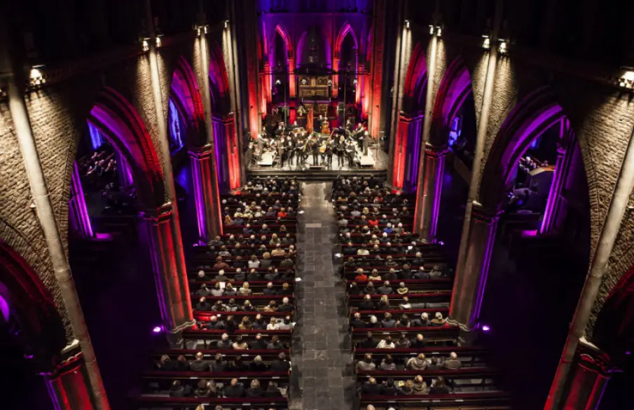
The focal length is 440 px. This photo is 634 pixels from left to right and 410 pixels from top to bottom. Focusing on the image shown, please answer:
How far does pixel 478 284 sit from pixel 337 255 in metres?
5.70

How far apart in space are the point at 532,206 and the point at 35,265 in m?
20.6

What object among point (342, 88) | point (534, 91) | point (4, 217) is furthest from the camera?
point (342, 88)

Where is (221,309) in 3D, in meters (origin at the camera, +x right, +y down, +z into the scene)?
(-2.94, 3.23, 13.60)

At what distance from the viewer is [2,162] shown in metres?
5.72

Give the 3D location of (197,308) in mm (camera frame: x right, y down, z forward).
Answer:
(-3706, 3227, 13695)

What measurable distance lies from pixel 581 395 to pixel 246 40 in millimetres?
24752

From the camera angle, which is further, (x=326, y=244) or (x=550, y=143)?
(x=550, y=143)

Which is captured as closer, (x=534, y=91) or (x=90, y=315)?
(x=534, y=91)

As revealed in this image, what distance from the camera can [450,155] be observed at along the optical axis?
86.9ft

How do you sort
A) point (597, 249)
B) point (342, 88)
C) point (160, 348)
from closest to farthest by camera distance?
point (597, 249), point (160, 348), point (342, 88)

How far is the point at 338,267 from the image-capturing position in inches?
649

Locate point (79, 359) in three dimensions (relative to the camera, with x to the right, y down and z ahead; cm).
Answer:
(-399, 260, 739)

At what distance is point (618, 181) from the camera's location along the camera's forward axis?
636 cm

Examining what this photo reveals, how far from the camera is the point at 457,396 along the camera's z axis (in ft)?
32.4

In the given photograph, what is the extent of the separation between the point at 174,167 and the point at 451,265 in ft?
53.6

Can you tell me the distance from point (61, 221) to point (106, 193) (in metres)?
15.6

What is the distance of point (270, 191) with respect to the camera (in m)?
21.8

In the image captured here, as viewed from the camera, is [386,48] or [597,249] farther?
[386,48]

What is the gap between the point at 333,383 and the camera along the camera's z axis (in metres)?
11.4

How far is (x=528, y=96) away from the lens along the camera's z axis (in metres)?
9.37

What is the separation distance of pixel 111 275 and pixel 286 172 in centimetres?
1102

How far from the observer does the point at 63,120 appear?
280 inches
